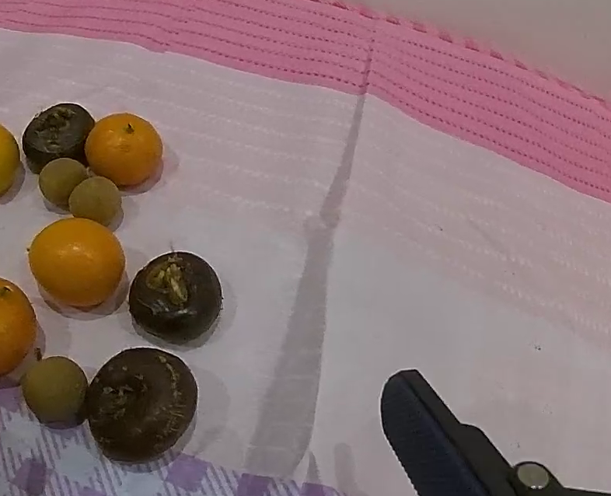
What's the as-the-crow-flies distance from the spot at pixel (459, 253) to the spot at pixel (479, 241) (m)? Just about 0.019m.
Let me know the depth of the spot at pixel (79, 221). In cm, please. Depth: 17.8cm.
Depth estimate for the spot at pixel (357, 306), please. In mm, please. The depth is 218mm.
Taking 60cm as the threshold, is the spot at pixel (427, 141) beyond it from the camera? no
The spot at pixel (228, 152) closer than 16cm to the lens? no
